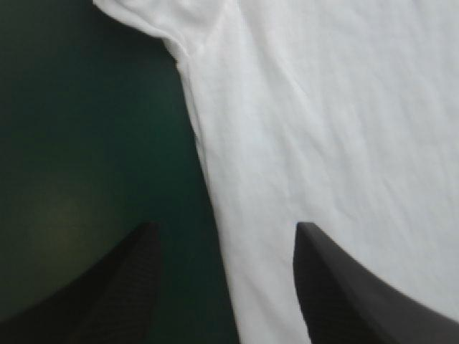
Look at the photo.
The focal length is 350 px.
Prompt: Is the T-shirt at 323,103 less than 130 mm away from the gripper tips or not? Answer yes or no.
Response: Yes

Prompt: Camera-to-sleeve at 183,23 range?
Response: About 173 mm

Prompt: How should I move — left/right, up/down — so the gripper aims at the sleeve at 183,23?
Response: 22 mm to the left, then 70 mm up

